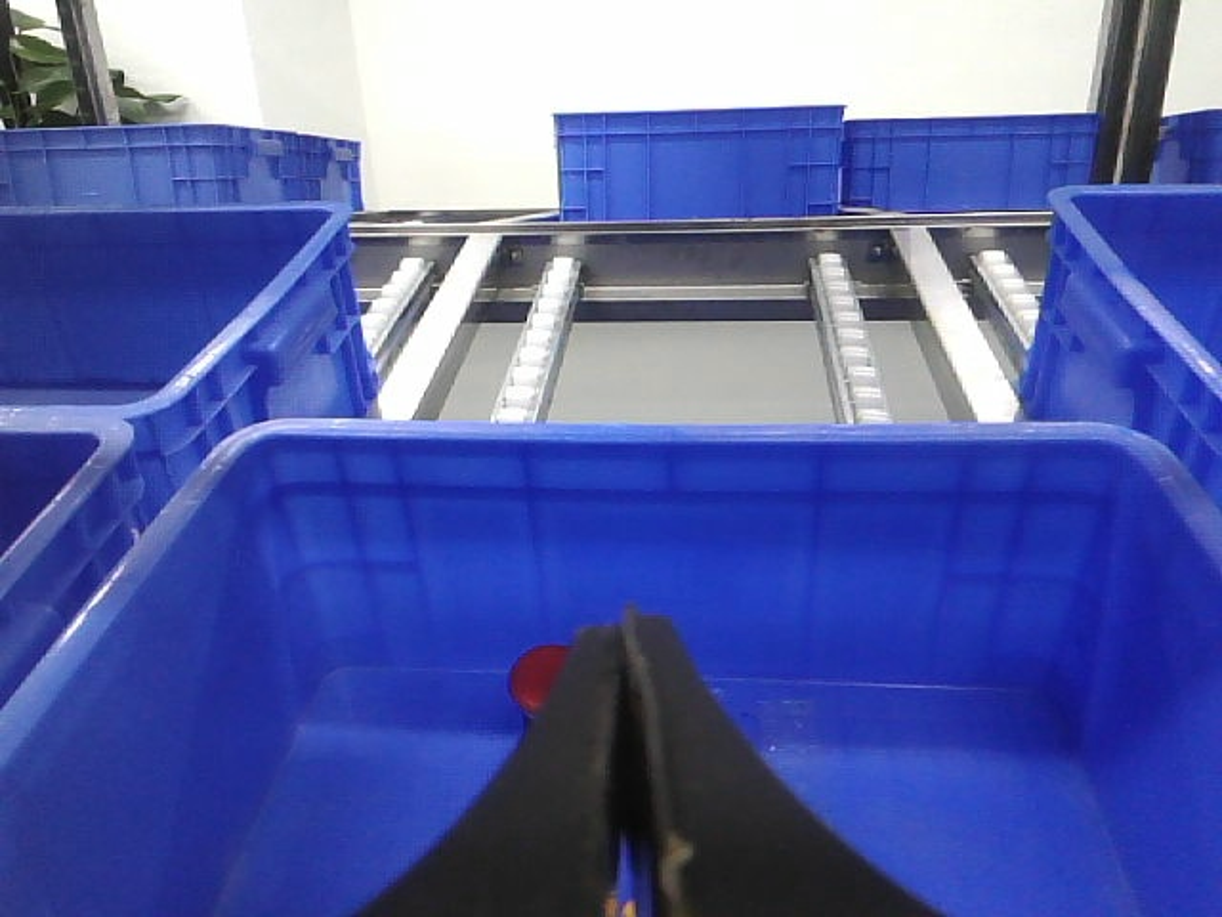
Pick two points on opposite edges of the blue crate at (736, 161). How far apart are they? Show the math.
Real size ≈ 37.7 cm
Edge pixels: (561, 168), (839, 160)
Size in the image = sqrt((839 - 561)^2 + (168 - 160)^2) = 278 px
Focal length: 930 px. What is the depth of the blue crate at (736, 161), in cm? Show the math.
Distance from the camera = focal length * real size / size in the image = 930 * 37.7 / 278 = 126.1 cm
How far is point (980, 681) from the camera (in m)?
0.485
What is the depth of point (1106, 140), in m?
1.470
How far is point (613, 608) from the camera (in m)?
0.480
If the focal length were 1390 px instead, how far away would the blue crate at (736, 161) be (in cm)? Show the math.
Distance from the camera = focal length * real size / size in the image = 1390 * 37.7 / 278 = 188.5 cm
